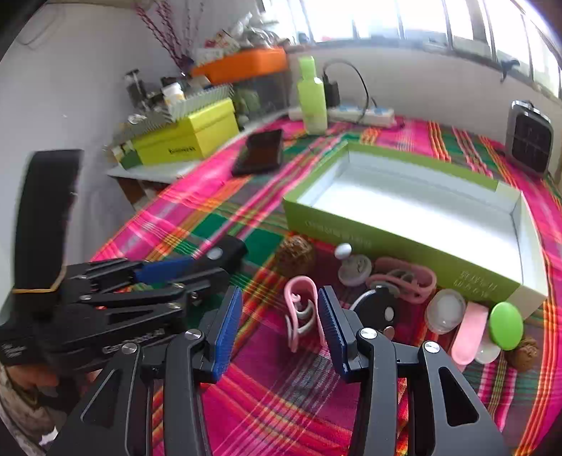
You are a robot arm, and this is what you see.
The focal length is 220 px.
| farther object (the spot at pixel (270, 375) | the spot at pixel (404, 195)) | the spot at pixel (404, 195) |
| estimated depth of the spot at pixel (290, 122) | 19.8 inches |
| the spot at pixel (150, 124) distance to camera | 15.1 inches |
